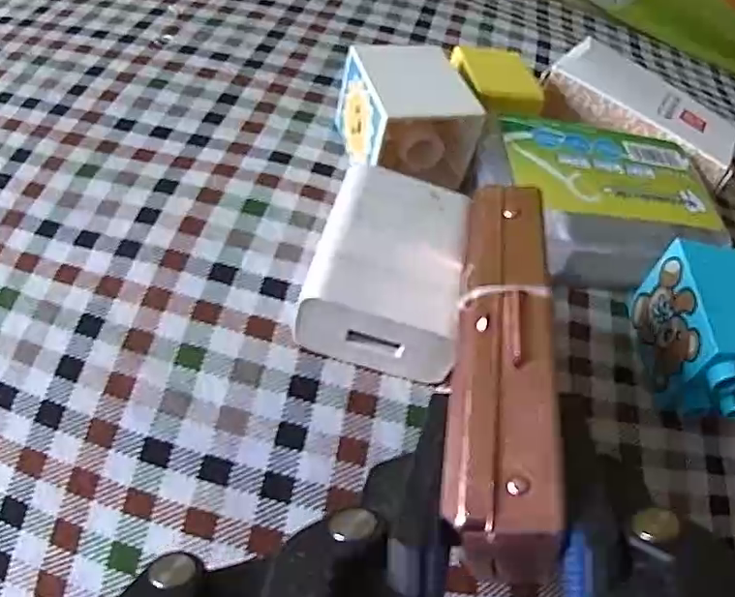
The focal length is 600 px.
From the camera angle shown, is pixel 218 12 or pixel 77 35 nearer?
pixel 77 35

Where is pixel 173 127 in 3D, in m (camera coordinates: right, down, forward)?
(-0.066, -0.054, 0.182)

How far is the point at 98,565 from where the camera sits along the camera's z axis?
105mm

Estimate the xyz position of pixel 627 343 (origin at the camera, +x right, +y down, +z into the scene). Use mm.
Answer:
(74, 14, 159)

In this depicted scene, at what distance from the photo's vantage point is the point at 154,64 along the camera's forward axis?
0.201 m

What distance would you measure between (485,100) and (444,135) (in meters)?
0.025

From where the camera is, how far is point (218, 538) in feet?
0.372

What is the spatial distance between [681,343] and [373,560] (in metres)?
0.104

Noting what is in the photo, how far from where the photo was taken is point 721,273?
0.139 m

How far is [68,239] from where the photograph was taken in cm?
15.0

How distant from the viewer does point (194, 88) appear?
0.196 m

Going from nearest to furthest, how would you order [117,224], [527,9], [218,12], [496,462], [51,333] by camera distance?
1. [496,462]
2. [51,333]
3. [117,224]
4. [218,12]
5. [527,9]

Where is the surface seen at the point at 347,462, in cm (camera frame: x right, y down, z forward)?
(-0.5, 3.6, 12.8)

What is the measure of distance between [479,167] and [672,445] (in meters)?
0.096

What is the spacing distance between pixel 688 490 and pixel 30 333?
0.172m

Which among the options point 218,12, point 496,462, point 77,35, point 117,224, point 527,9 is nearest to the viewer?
point 496,462

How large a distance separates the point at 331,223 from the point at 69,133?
103mm

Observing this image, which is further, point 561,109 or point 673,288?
point 561,109

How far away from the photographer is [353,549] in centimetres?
7.6

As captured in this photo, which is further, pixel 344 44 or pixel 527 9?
pixel 527 9

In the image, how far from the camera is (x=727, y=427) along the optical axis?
0.145 m

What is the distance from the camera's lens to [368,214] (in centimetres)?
14.3

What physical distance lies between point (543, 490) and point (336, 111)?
0.511ft
